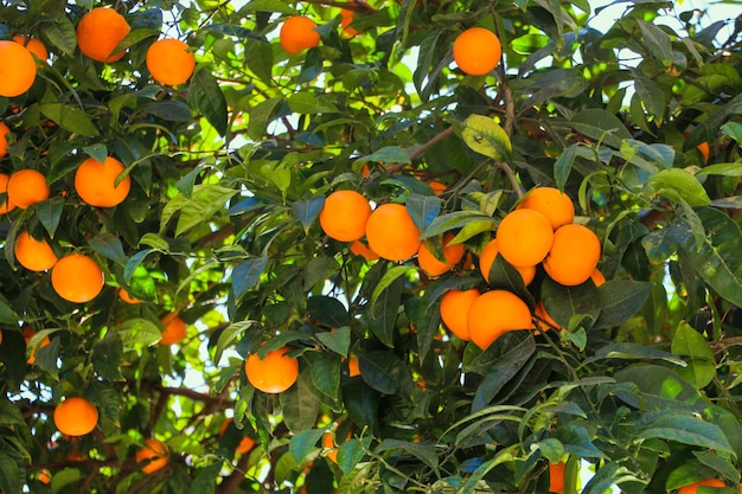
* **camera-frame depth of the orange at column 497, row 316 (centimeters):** 173
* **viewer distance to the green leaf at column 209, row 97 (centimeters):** 218
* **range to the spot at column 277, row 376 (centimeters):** 191
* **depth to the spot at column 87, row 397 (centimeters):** 231
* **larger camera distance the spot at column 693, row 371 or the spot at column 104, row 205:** spot at column 104, row 205
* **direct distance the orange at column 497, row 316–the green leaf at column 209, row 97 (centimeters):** 64
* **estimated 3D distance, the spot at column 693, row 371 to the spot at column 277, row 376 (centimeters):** 49
